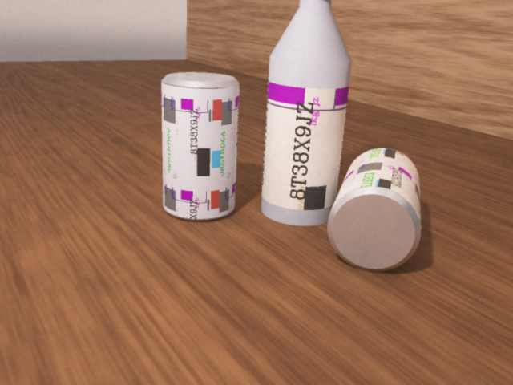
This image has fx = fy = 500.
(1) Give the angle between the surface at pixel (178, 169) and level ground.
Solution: 90°
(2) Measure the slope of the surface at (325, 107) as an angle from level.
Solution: 90°
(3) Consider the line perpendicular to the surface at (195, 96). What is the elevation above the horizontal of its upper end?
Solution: 0°
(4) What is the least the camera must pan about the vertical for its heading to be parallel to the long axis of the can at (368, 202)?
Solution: 16°
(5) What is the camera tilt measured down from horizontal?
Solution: 20°
